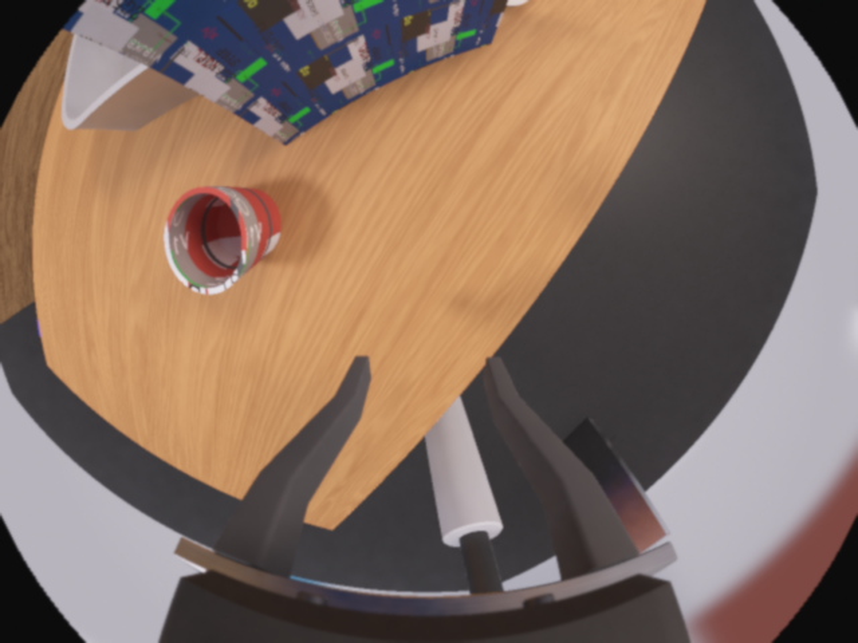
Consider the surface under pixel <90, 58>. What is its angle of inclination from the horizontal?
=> ~90 deg
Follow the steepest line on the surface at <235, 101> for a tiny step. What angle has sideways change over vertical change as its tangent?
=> ~12 deg
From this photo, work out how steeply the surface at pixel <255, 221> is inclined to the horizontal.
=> ~88 deg
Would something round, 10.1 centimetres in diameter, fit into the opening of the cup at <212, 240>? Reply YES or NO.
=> NO
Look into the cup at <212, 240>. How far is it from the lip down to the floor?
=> ~4.9 centimetres
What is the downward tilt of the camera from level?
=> ~63 deg
